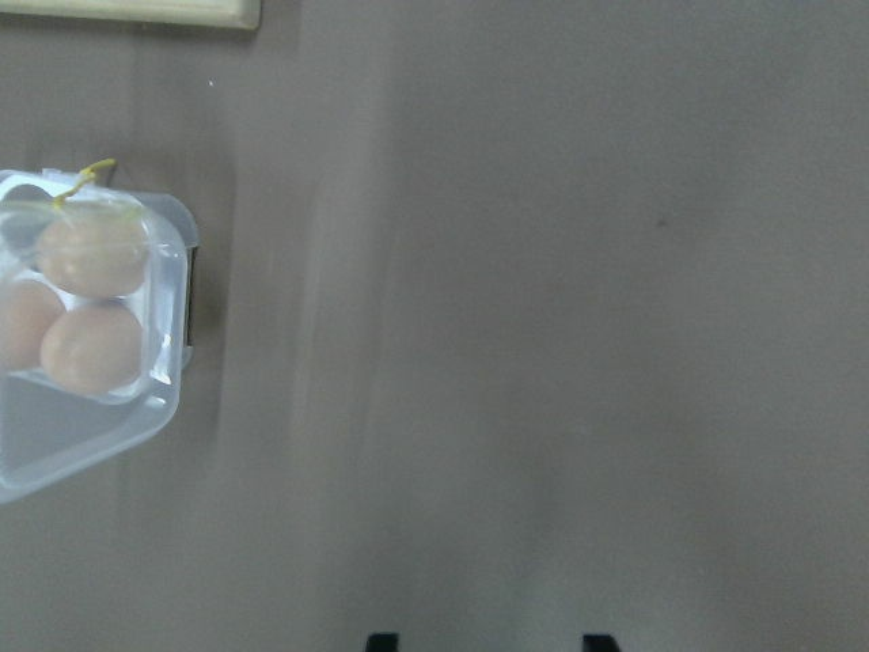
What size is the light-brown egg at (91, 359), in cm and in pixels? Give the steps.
True span ≈ 4.0 cm
Edges: (91, 304), (91, 394)
Span in pixels = 394 − 304 = 90 px
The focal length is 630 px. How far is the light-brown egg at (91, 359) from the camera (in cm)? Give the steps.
Depth = focal length × true span ÷ span in pixels = 630 × 4.0 ÷ 90 = 28.0 cm
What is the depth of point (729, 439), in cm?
25.8
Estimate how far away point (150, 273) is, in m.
0.282
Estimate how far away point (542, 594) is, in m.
0.295
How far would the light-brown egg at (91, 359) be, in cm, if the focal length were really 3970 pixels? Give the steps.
Depth = focal length × true span ÷ span in pixels = 3970 × 4.0 ÷ 90 = 176.4 cm
